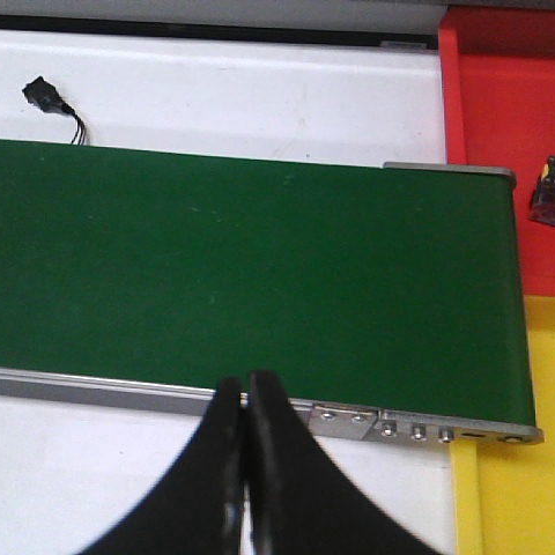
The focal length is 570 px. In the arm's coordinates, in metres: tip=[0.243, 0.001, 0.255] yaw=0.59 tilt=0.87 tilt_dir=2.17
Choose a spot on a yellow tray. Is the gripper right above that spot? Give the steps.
Yellow tray: pixel (544, 497)
Going straight down, the gripper lands at: (266, 513)
Error right in the picture ≈ 0.157 m
Error up in the picture ≈ 0.012 m
Picture right, in the arm's axes = (cos(yaw), sin(yaw)) = (cos(0.59), sin(0.59)) = (0.831, 0.556)
Picture up, in the arm's axes = (-sin(yaw), cos(yaw)) = (-0.556, 0.831)
Move = error right × picture right + error up × picture up = 0.157 × (0.831, 0.556) + 0.012 × (-0.556, 0.831) = (0.124, 0.097) m
New position = tip + move = (0.243, 0.001) + (0.124, 0.097) = (0.367, 0.098) m
Length of the move = √(0.124² + 0.097²) = 0.157 m
Lined up (within 0.02 m)? 0.157 ≥ 0.02, so no
